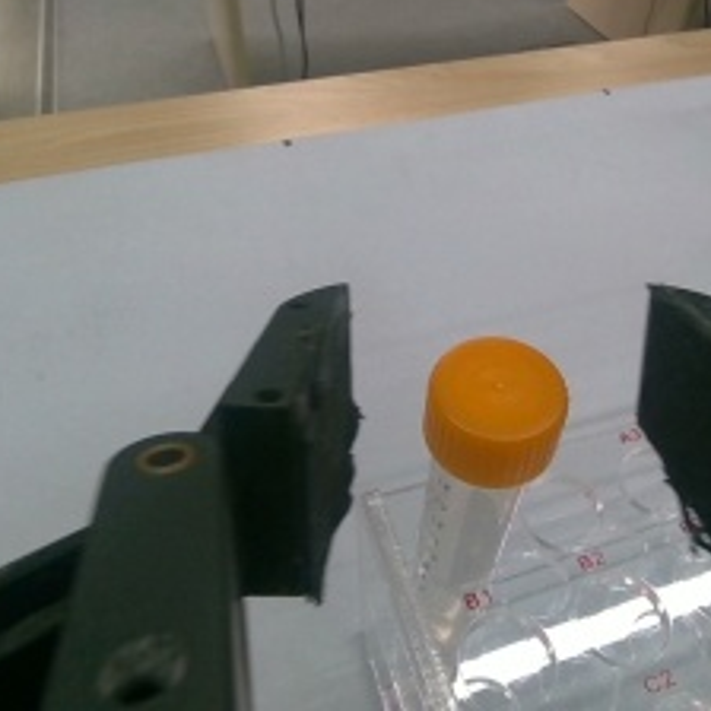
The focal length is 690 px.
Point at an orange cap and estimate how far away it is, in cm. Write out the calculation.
Pixel: (496, 407)
Edges: (470, 480), (516, 341)
Size in the image = √((516 - 470)² + (480 - 341)²) = 146 px
Physical size ≈ 2.2 cm
Depth = focal length · physical size / size in the image = 690 · 2.2 / 146 = 10.4 cm
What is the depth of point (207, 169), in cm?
34.3
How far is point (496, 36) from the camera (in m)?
2.15
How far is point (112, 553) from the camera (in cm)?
5.7
